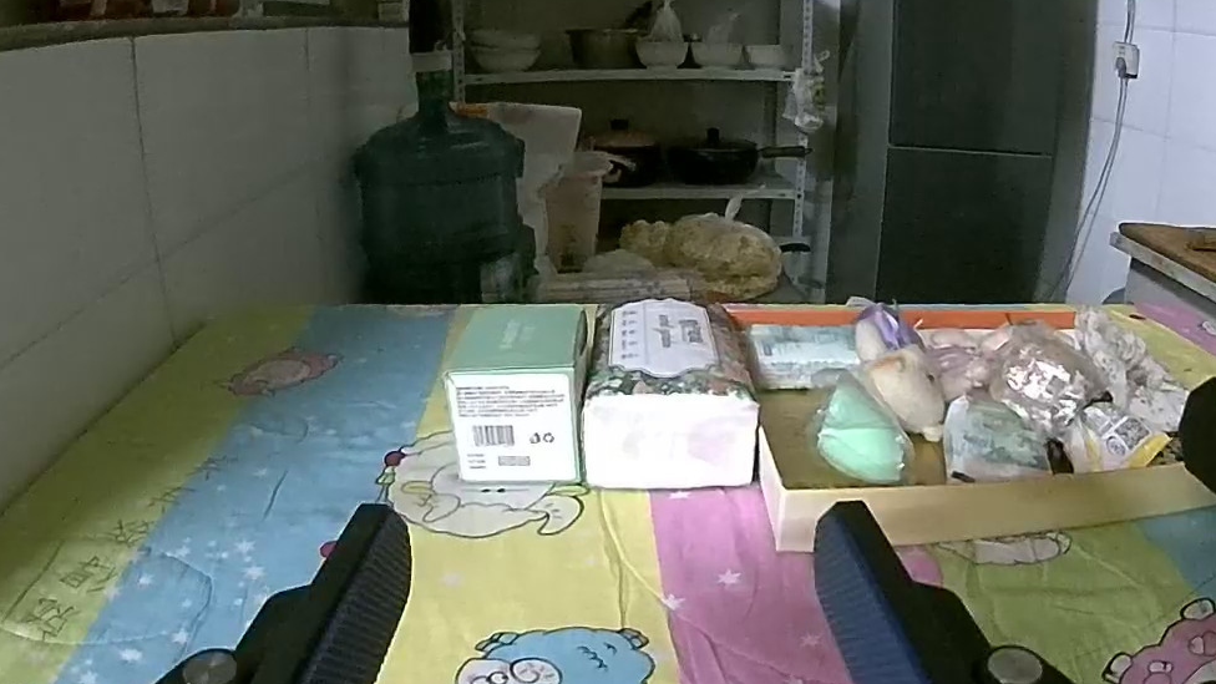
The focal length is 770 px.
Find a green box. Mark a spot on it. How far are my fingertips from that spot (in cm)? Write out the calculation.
Where the fingertips would meet: at (616, 512), depth ~ 13.1 cm
Green box: at (517, 358), depth ~ 37.6 cm
Ahead = object depth - fingertip depth = 37.6 - 13.1 = 24.5 cm
Right of the fingertips ~ -4.9 cm
Down from the fingertips ~ -1.2 cm
Total distance = sqrt(ahead**2 + right**2 + down**2) = sqrt(24.5**2 + (-4.9)**2 + (-1.2)**2) = 25.0 cm
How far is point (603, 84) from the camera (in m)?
2.252
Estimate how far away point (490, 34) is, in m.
2.023
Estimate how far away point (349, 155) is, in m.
1.125
